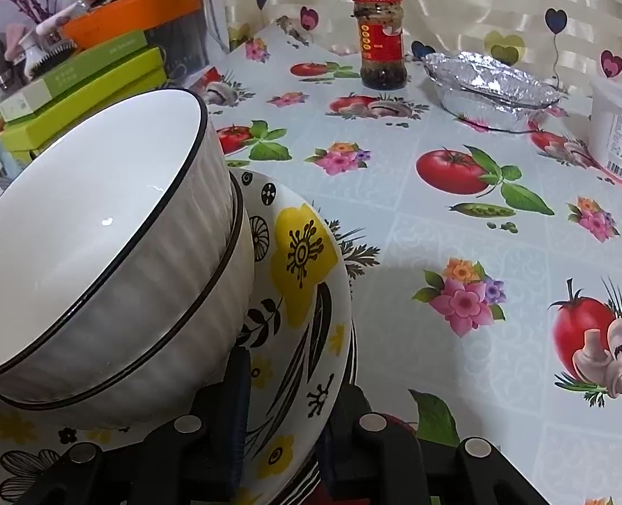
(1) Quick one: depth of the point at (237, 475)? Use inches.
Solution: 2.5 in
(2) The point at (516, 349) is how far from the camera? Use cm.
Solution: 17.0 cm
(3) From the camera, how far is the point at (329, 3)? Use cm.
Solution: 49.5 cm
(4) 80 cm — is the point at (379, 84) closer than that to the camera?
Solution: yep
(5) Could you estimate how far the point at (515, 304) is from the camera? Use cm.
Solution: 19.0 cm
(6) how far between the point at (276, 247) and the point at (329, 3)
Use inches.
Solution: 22.4 in
